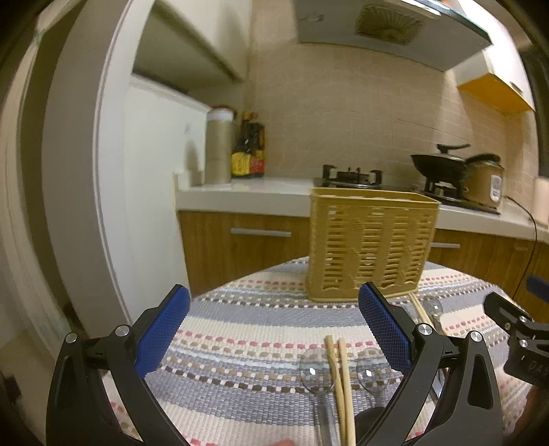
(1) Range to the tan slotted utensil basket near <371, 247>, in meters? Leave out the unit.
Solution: 0.245
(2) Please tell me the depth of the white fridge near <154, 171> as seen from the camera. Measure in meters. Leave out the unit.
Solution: 0.400
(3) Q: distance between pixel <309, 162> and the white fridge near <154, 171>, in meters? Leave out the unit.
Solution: 0.749
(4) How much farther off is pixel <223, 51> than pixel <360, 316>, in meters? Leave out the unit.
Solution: 0.351
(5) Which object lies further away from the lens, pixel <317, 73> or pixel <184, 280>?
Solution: pixel <317, 73>
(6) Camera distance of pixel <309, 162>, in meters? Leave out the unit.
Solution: 0.981
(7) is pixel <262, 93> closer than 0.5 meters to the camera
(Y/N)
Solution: N.
